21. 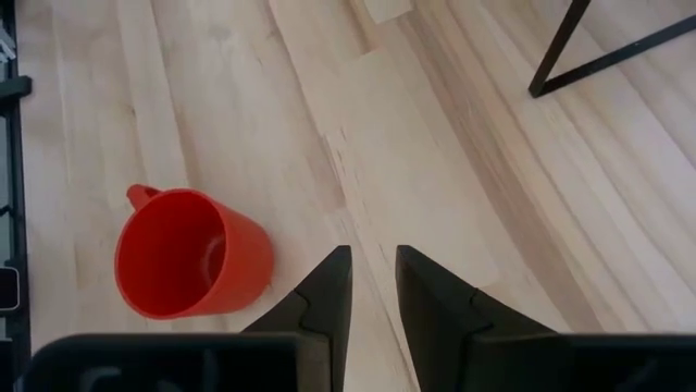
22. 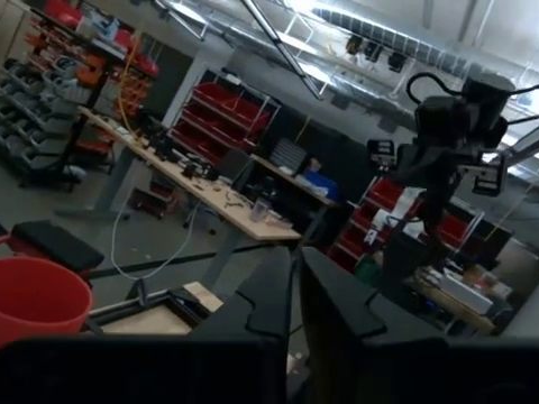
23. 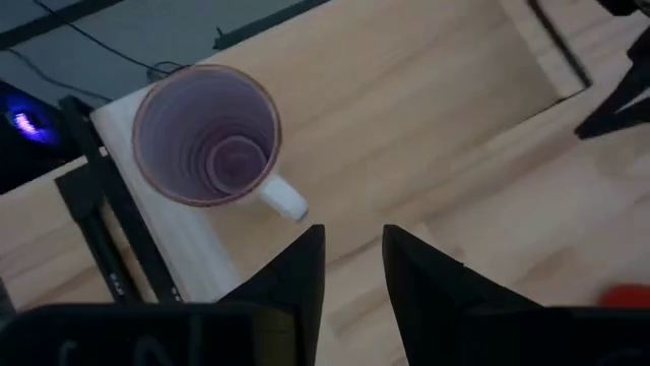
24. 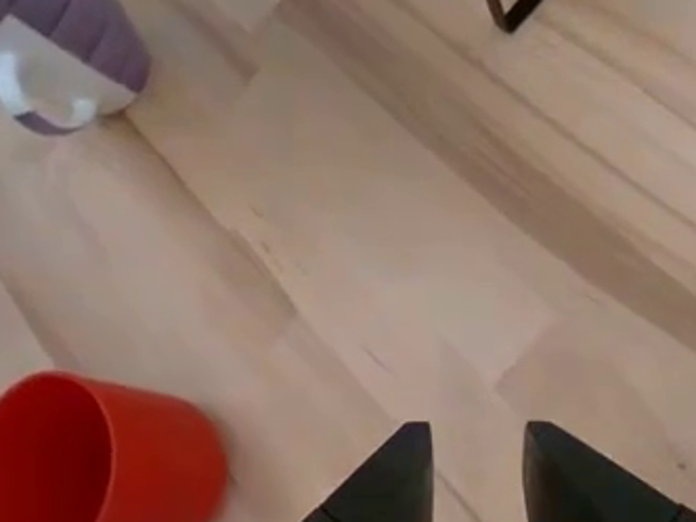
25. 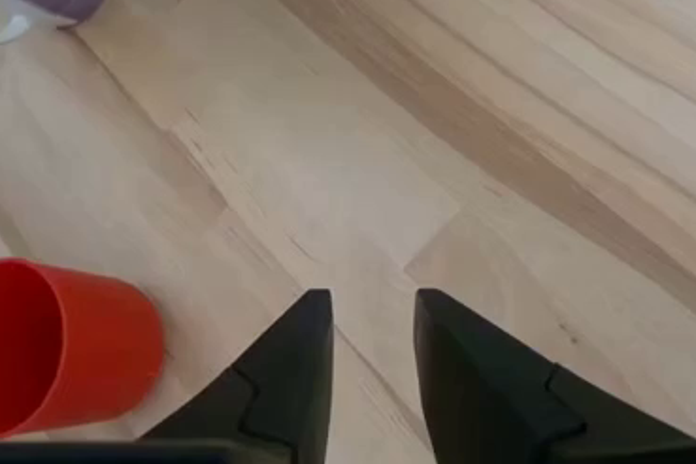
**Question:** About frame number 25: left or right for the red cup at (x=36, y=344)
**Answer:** From what I can see, left.

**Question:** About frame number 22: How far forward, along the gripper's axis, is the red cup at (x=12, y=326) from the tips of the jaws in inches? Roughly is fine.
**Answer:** Something like 4 inches.

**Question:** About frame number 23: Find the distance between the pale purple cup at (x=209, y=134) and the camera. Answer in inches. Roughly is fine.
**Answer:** Approximately 10 inches.

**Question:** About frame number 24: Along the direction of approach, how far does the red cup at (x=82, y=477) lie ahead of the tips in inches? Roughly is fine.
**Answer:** 8 inches along the approach axis.

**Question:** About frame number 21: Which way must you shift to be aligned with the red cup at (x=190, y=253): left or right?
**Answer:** Left.

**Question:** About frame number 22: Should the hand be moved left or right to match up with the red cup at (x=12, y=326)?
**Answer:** I'm going with left.

